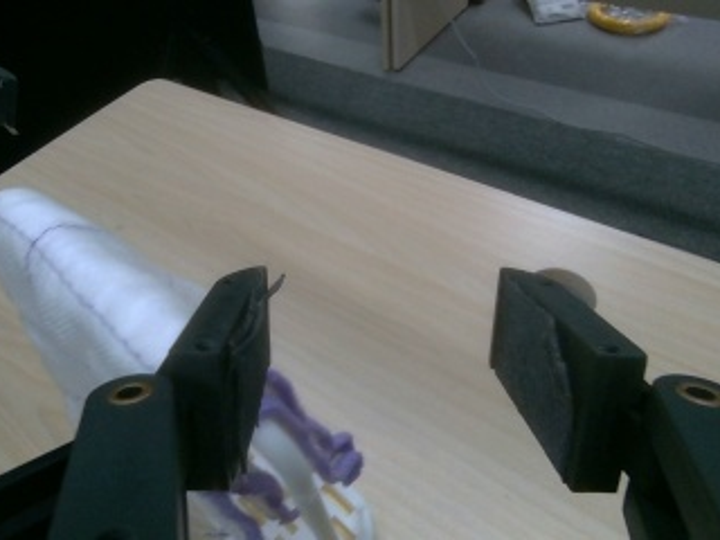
1. Calculate the distance from the cloth located at <73, 295> to point <275, 302>. (Unit: cm) Roughly is fine. Spell it out.
Twenty-four centimetres.
2. Using depth, how far is point <221, 298> from point <552, 25>? (Unit: cm) Roughly is fine. Spell it out.
Two hundred sixteen centimetres.
3. Where along the depth axis is point <457, 131>, counting from the camera? (Unit: cm) Roughly is fine. Spell it out.
One hundred fifty-one centimetres.
4. Estimate how far from the lens point <376, 185> is. (Unit: cm) Roughly is fine. Spell it out.
Forty-five centimetres.
